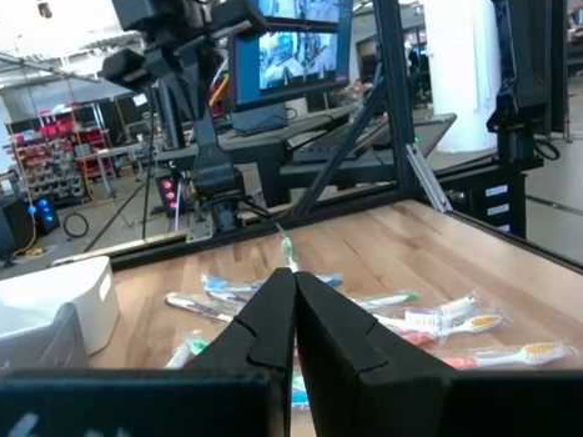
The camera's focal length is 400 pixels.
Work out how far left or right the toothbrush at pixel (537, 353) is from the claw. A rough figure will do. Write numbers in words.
Two hundred thirteen millimetres to the right.
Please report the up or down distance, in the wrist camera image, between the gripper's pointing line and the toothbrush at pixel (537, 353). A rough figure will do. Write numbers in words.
One hundred fifty-six millimetres down.
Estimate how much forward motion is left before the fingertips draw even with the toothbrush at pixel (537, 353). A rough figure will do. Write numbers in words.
One hundred sixty-five millimetres.
